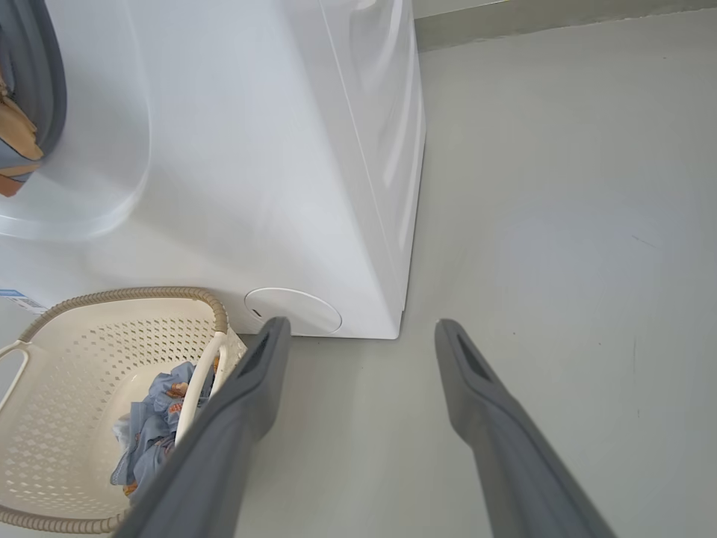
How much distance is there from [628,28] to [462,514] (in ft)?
2.835

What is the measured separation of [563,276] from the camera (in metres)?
0.422

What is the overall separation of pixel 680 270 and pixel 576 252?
0.102 m

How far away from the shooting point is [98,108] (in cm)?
23.3

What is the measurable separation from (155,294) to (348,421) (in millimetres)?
248

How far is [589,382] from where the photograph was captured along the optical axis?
1.155 ft

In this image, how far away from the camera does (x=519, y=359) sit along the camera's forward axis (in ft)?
1.254

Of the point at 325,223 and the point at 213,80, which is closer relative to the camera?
the point at 213,80

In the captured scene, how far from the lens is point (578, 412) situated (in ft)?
1.116

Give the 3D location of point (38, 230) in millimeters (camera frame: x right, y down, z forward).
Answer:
(-322, -39, 351)

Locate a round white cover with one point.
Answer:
(293, 312)

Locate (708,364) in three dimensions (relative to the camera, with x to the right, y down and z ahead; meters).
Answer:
(0.325, 0.089, 0.333)

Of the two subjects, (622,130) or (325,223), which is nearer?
(325,223)

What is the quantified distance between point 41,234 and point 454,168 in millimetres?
532

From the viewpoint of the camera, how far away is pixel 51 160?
11.08 inches

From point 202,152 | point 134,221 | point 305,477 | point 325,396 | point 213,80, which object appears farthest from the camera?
point 325,396

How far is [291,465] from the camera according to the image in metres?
0.377

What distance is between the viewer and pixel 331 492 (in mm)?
353
